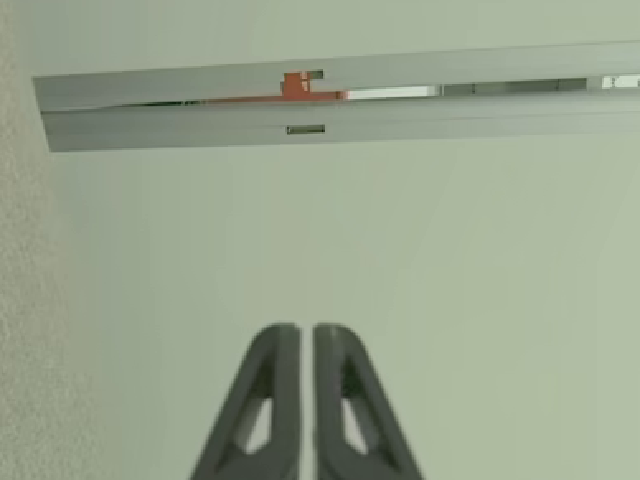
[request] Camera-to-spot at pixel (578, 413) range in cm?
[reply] Around 90.5 cm
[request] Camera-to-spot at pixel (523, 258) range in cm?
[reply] Around 81.2 cm
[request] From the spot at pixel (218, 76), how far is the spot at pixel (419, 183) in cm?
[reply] Around 21.2 cm
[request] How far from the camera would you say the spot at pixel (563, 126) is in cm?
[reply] Around 74.9 cm
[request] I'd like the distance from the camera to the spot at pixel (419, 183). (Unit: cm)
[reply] Around 77.4 cm
